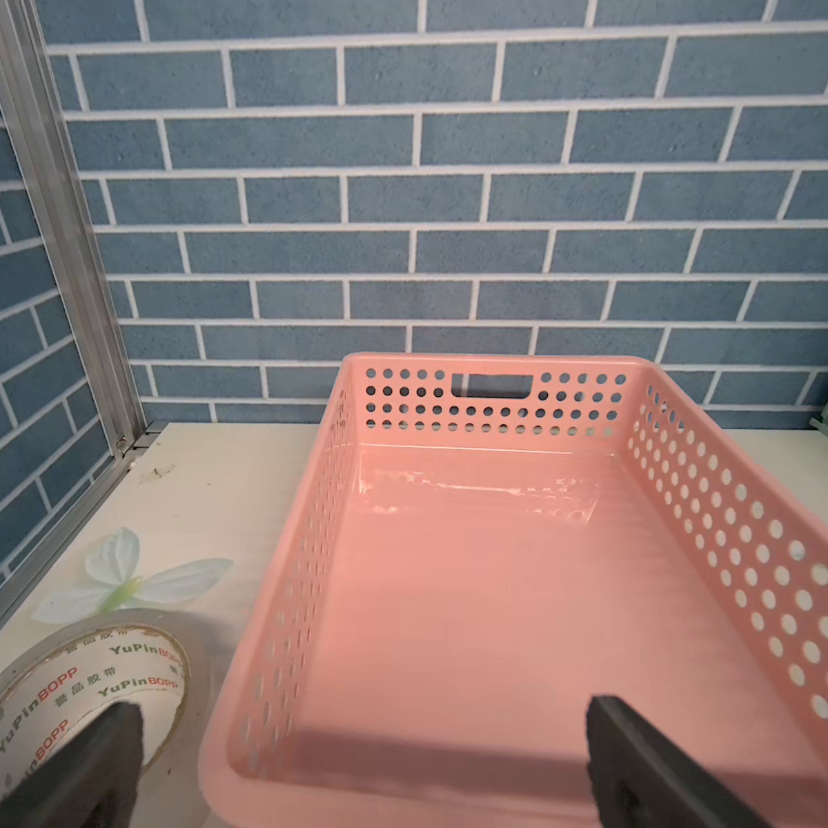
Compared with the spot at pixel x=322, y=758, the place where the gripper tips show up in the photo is higher.
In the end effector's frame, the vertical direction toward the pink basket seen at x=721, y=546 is down.
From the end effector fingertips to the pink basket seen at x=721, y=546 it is 26.8 cm.
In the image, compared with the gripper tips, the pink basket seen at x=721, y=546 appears higher.
